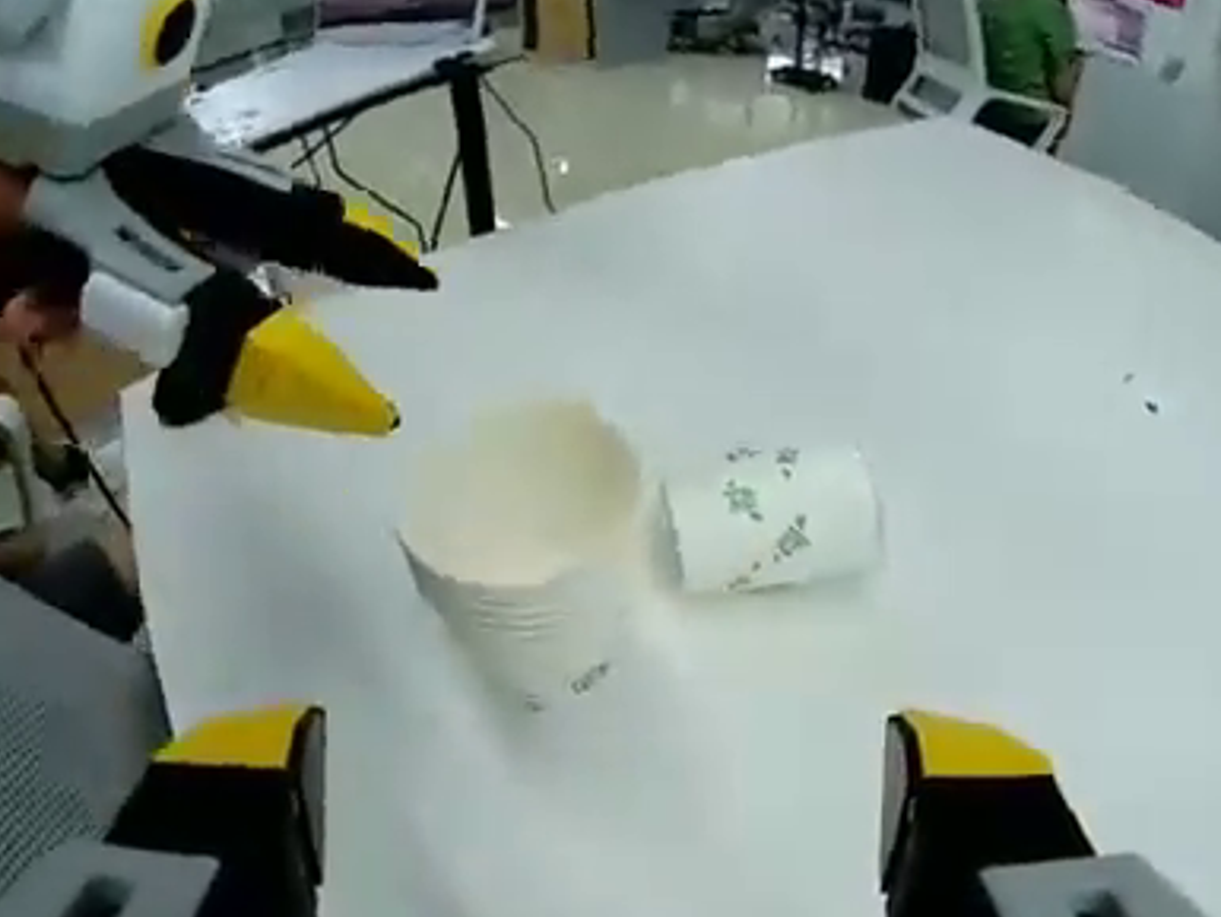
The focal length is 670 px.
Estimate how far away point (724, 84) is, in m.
3.89
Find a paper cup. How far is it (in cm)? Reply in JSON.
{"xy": [781, 515], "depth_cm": 25.1}
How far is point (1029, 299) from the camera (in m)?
0.48
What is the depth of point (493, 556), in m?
0.18
